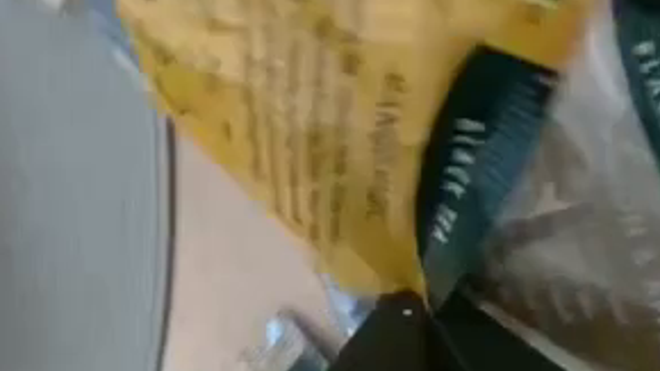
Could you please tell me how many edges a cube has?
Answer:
A cube has twelve edges.
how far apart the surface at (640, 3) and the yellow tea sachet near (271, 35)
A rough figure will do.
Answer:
approximately 52 mm
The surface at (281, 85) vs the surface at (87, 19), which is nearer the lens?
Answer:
the surface at (281, 85)
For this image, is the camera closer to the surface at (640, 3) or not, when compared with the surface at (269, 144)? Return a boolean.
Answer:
true
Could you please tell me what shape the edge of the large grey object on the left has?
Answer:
Its edge is gently curved.
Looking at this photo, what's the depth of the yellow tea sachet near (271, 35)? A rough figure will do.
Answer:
approximately 110 mm
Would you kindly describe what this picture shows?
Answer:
A blurry close-up shows a black gripper at a yellow packet with a dark green band, with other packaging to the right, a grey object on the left and a pale surface beneath.
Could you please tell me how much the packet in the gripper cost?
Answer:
I'm sorry, but the photo doesn't show what the packet cost.
